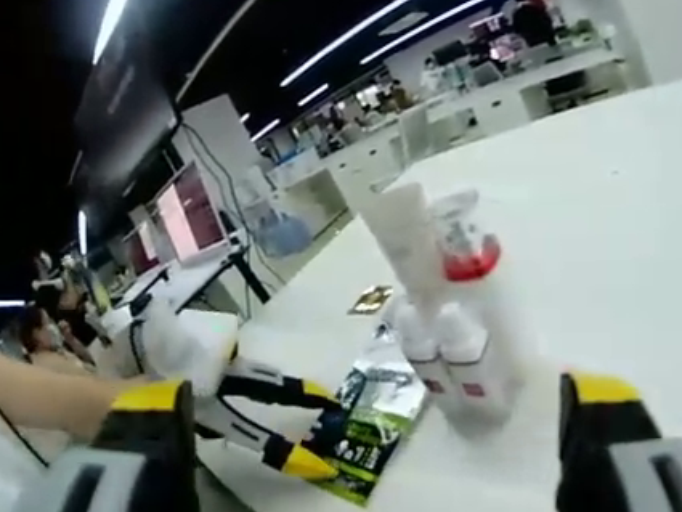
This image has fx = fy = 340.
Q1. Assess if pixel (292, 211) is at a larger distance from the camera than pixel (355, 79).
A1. no

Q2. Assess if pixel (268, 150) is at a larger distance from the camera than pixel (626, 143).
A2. yes

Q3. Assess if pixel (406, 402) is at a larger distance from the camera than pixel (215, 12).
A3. no

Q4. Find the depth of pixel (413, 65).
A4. around 4.76 meters

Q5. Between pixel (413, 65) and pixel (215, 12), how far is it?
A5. around 3.40 meters

